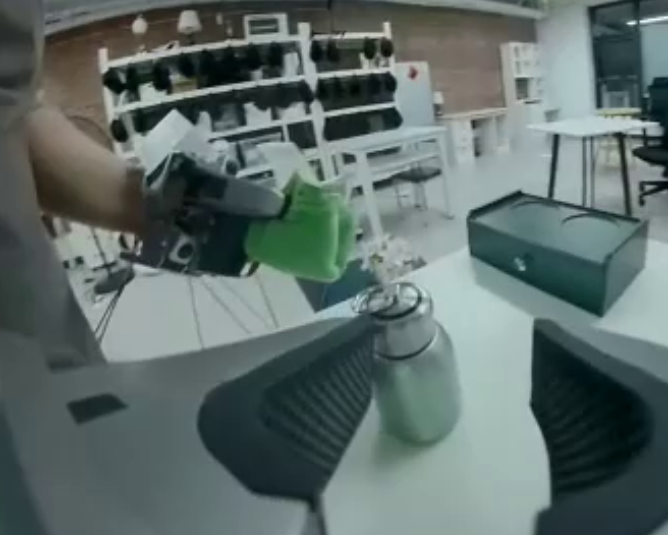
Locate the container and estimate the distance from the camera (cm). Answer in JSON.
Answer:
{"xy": [414, 375], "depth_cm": 22.3}

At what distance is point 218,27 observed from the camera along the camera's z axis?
2729 millimetres

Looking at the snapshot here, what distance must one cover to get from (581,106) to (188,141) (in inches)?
237.62

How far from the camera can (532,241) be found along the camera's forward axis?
349 millimetres

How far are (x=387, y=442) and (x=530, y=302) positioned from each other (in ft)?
0.80

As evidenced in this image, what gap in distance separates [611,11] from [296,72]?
531.8 cm

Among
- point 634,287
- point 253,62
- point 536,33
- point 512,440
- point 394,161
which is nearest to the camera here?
point 512,440

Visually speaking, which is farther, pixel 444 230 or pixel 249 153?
pixel 249 153

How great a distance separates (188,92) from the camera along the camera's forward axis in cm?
272.6

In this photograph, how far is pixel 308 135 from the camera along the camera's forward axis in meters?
3.25

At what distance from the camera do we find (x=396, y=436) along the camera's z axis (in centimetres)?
27.6

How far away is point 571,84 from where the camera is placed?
11.753ft

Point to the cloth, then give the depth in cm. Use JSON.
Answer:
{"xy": [302, 226], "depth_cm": 28.8}

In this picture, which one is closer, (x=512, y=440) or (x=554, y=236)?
(x=512, y=440)

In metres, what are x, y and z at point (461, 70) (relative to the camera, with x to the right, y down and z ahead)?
(1.828, -3.044, 3.805)

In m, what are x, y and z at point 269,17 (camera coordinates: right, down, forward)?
(-0.888, -2.492, 2.670)

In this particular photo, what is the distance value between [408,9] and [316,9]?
1366mm

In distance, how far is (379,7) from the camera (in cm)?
317.6

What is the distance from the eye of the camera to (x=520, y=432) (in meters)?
0.23
